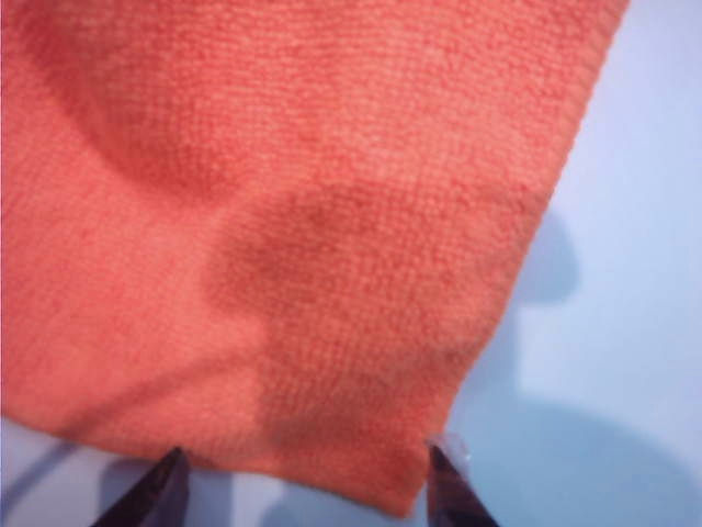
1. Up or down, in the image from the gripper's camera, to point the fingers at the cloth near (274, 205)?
Up
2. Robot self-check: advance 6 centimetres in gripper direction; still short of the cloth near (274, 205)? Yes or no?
No
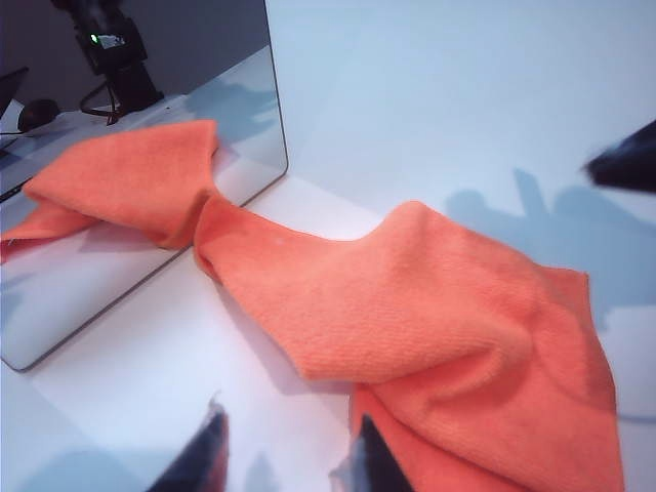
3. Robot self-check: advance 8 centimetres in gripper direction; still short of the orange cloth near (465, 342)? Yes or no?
Yes
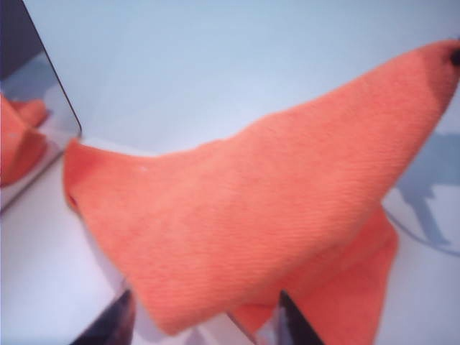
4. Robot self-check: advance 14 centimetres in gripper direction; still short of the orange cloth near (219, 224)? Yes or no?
No
